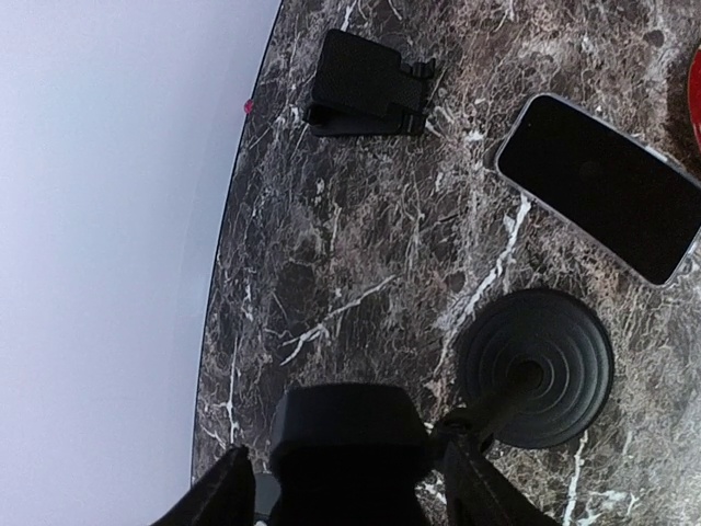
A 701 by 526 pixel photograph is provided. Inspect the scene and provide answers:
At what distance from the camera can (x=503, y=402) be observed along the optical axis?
14.8cm

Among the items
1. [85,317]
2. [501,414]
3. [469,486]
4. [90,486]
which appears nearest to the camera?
[469,486]

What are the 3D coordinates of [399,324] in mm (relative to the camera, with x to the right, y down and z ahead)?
(48, 50, 306)

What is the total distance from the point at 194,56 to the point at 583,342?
1.723 ft

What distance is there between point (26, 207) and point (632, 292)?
1.855 ft

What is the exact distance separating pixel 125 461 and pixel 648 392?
663mm

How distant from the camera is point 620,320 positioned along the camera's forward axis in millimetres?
194

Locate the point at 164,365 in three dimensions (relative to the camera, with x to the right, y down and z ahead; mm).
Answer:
(-264, 151, 505)

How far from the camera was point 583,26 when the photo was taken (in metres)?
0.206

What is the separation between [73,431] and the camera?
15.98 inches

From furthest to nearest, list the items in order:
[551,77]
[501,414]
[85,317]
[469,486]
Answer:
[85,317] > [551,77] > [501,414] > [469,486]

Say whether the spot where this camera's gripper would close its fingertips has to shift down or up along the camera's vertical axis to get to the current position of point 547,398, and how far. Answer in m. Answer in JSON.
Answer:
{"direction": "down", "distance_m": 0.032}

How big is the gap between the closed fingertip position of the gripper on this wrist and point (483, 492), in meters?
0.040

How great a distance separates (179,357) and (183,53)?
435mm

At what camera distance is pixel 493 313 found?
0.244m

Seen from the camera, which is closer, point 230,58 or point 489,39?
point 489,39

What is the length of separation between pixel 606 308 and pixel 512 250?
79mm

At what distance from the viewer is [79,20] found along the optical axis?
29.7cm

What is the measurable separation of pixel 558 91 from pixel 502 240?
0.122 meters

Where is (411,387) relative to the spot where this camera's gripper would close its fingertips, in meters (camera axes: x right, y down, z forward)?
(0.055, 0.047, 0.201)

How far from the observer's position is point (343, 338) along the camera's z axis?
1.124 ft

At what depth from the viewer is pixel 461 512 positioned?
0.198 feet

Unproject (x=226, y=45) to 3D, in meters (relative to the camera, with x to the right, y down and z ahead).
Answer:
(-0.162, -0.306, 0.449)

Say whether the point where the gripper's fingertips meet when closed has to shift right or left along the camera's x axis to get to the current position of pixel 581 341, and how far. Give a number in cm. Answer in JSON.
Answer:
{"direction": "right", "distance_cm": 14.8}

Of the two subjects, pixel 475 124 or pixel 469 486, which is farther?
pixel 475 124

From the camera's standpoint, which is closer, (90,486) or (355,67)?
(355,67)

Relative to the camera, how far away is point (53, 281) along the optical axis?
14.24 inches
